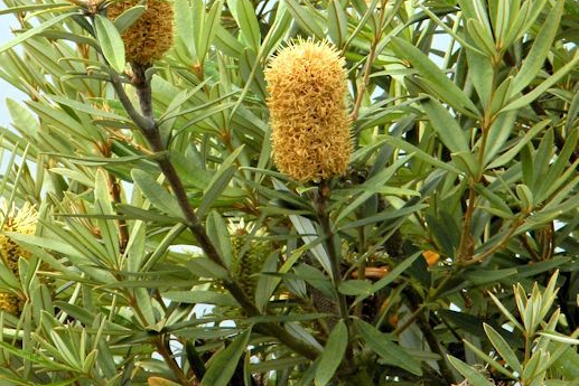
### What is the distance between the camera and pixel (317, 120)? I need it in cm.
113.3 cm

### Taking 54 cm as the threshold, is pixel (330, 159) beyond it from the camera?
Yep

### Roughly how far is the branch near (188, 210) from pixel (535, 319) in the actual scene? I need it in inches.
8.8 in

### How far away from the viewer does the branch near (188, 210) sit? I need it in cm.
113.2 cm

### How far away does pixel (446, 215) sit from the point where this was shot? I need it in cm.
131.4 cm

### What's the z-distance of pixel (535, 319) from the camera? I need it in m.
1.195 m

